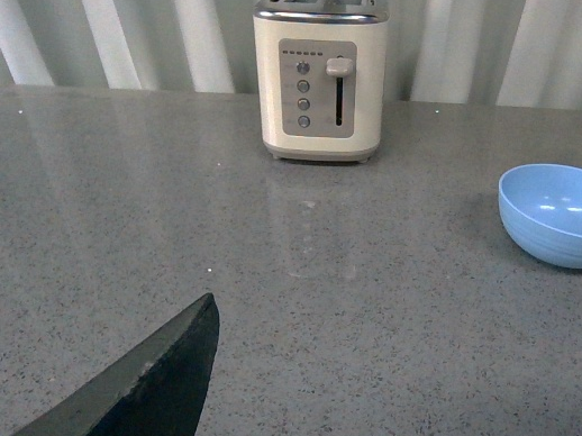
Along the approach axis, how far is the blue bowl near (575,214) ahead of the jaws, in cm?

32 centimeters

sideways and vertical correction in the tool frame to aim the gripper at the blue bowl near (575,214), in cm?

right 21 centimeters / down 15 centimeters

